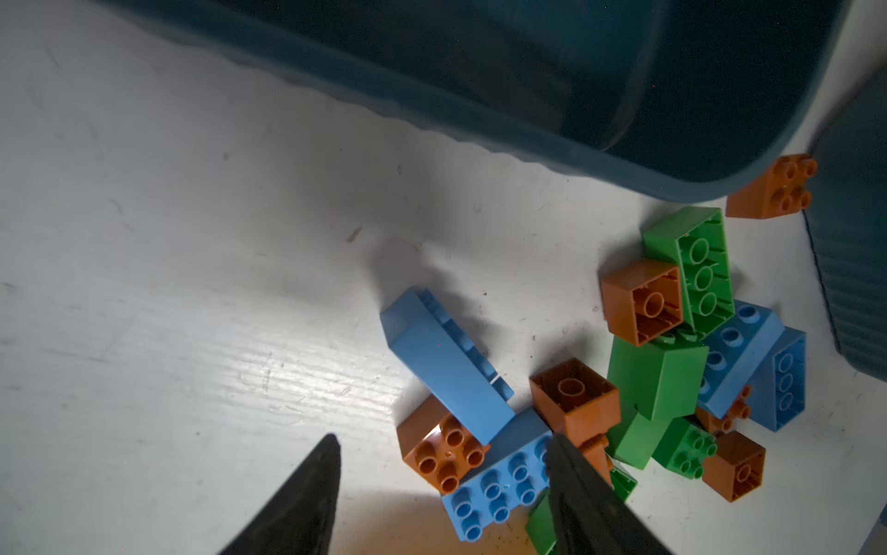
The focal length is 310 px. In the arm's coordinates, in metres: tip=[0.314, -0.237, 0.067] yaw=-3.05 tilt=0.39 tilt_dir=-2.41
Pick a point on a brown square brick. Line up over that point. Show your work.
Brown square brick: at (444, 454)
Spot straight below the gripper: (399, 353)
Error right in the image ≈ 0.016 m
Error up in the image ≈ -0.042 m
Image right, in the arm's axes = (cos(yaw), sin(yaw)) = (cos(-3.05), sin(-3.05)) = (-0.996, -0.091)
Image up, in the arm's axes = (-sin(yaw), cos(yaw)) = (0.091, -0.996)
Move = error right × image right + error up × image up = 0.016 × (-0.996, -0.091) + (-0.042) × (0.091, -0.996) = (-0.020, 0.040) m
New position = tip + move = (0.314, -0.237) + (-0.020, 0.040) = (0.294, -0.197) m
Length of the move = √((-0.020)² + 0.040²) = 0.045 m
Lined up to begin with (within 0.02 m)? 0.045 ≥ 0.02, so no
